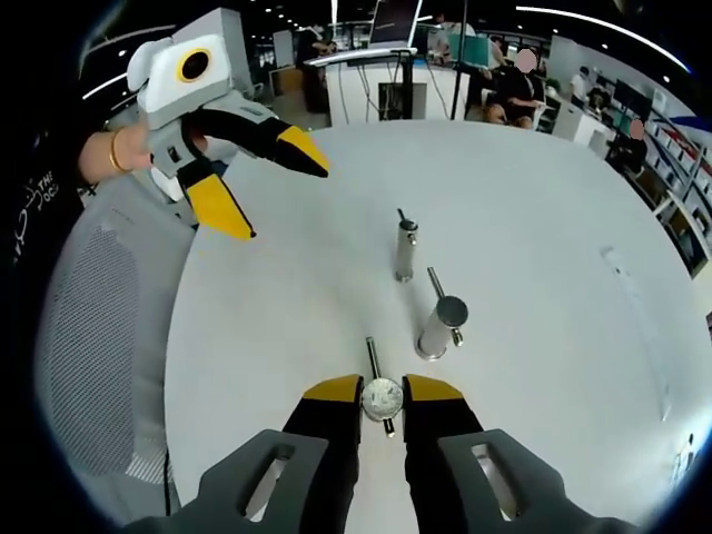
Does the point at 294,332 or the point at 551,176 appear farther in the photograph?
the point at 551,176

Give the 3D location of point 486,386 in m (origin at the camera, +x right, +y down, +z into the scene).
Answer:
(0.090, 0.090, 0.151)

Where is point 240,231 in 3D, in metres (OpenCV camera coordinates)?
(-0.068, -0.020, 0.109)

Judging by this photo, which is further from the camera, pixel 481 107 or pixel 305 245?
pixel 481 107

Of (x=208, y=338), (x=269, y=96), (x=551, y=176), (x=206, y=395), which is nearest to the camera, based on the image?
(x=206, y=395)

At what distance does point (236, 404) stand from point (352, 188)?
0.278 metres

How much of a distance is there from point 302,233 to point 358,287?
0.097m

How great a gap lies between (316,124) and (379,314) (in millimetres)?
2938

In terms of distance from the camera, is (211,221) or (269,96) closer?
(211,221)

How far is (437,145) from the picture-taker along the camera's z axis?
0.375 meters

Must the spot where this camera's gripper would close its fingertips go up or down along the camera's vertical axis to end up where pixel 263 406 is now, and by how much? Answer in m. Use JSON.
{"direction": "down", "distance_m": 0.044}

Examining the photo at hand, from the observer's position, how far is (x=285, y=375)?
0.538ft

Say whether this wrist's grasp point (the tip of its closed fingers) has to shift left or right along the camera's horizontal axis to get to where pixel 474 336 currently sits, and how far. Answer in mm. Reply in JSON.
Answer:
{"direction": "right", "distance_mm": 81}

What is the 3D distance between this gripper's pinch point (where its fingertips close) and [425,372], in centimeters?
5.5

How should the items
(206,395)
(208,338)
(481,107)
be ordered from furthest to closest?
(481,107) → (208,338) → (206,395)

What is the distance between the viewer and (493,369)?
0.158m

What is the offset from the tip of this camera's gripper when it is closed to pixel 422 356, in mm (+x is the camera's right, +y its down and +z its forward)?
(35, 4, 43)

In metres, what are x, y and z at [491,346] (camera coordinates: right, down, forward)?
(0.099, 0.063, 0.170)

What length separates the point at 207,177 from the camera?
10.4 cm

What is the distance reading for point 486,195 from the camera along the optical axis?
0.285 metres

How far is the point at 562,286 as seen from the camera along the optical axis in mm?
197

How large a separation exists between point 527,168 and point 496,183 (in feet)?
0.413

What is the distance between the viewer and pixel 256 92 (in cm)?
283.8

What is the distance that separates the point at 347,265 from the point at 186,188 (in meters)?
0.157

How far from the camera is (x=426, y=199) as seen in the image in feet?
0.910

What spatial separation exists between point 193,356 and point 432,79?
2109 millimetres

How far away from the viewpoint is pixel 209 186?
10.3 centimetres
